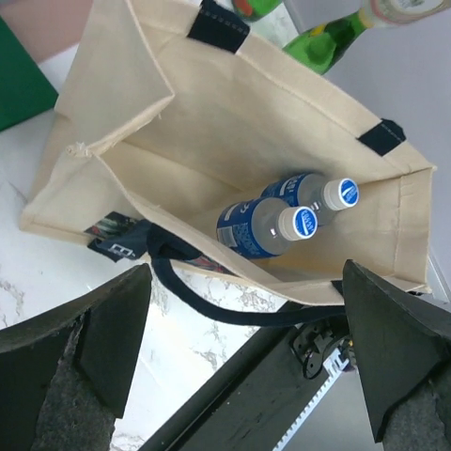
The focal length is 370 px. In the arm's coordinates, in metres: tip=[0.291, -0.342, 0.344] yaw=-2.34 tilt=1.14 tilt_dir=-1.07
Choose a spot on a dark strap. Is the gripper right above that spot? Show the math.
Dark strap: at (218, 27)
Going straight down, the gripper lands at: (95, 284)
Error right in the image ≈ 0.022 m
Error up in the image ≈ 0.169 m
Image right, in the arm's axes = (cos(yaw), sin(yaw)) = (cos(-2.34), sin(-2.34)) = (-0.696, -0.718)
Image up, in the arm's axes = (-sin(yaw), cos(yaw)) = (0.718, -0.696)
Move = error right · image right + error up · image up = 0.022 · (-0.696, -0.718) + 0.169 · (0.718, -0.696) = (0.106, -0.133) m
Goal = tip + move = (0.291, -0.342) + (0.106, -0.133) = (0.397, -0.475) m
Length of the move = √(0.106² + (-0.133)²) = 0.170 m
Lined up (within 0.02 m)? 0.170 ≥ 0.02, so no
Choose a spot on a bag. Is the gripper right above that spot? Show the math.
Bag: at (184, 113)
Going straight down, the gripper lands at: (95, 284)
Error right in the image ≈ 0.053 m
Error up in the image ≈ 0.172 m
Image right, in the arm's axes = (cos(yaw), sin(yaw)) = (cos(-2.34), sin(-2.34)) = (-0.696, -0.718)
Image up, in the arm's axes = (-sin(yaw), cos(yaw)) = (0.718, -0.696)
Move = error right · image right + error up · image up = 0.053 · (-0.696, -0.718) + 0.172 · (0.718, -0.696) = (0.087, -0.158) m
Goal = tip + move = (0.291, -0.342) + (0.087, -0.158) = (0.378, -0.500) m
Length of the move = √(0.087² + (-0.158)²) = 0.180 m
Lined up (within 0.02 m)? 0.180 ≥ 0.02, so no
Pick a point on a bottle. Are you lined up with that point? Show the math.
Bottle: at (326, 196)
Going straight down, the gripper lands at: (95, 284)
Error right in the image ≈ 0.181 m
Error up in the image ≈ 0.086 m
Image right, in the arm's axes = (cos(yaw), sin(yaw)) = (cos(-2.34), sin(-2.34)) = (-0.696, -0.718)
Image up, in the arm's axes = (-sin(yaw), cos(yaw)) = (0.718, -0.696)
Move = error right · image right + error up · image up = 0.181 · (-0.696, -0.718) + 0.086 · (0.718, -0.696) = (-0.064, -0.190) m
Goal = tip + move = (0.291, -0.342) + (-0.064, -0.190) = (0.227, -0.532) m
Length of the move = √((-0.064)² + (-0.190)²) = 0.200 m
Lined up (within 0.02 m)? 0.200 ≥ 0.02, so no
